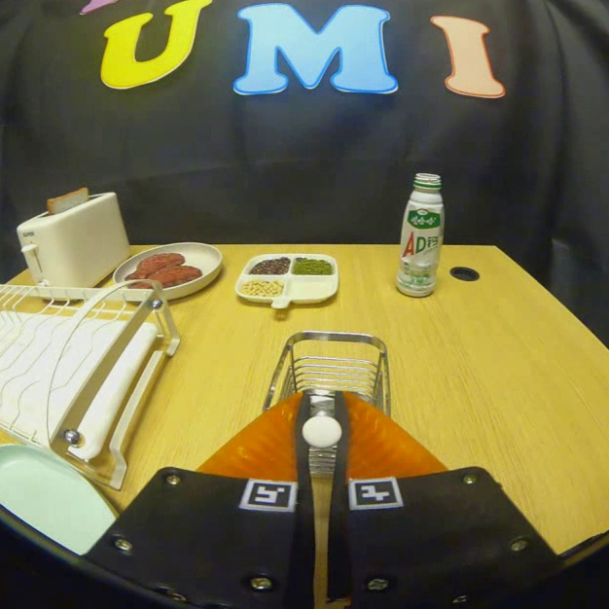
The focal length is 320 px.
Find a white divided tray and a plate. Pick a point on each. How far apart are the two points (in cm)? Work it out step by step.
White divided tray: pixel (304, 289), depth ~ 48.5 cm
Plate: pixel (200, 255), depth ~ 59.2 cm
Gap in the image plane ~ 22.6 cm
Depth gap = 59.2 - 48.5 = 10.7 cm
Straight-line distance = sqrt(gap in the image plane**2 + depth gap**2) = sqrt(22.6**2 + 10.7**2) = 25.0 cm
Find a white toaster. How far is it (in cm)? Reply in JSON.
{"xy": [75, 245], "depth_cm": 40.8}
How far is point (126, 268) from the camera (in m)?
0.517
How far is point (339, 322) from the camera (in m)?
0.421
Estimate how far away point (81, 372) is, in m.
0.273
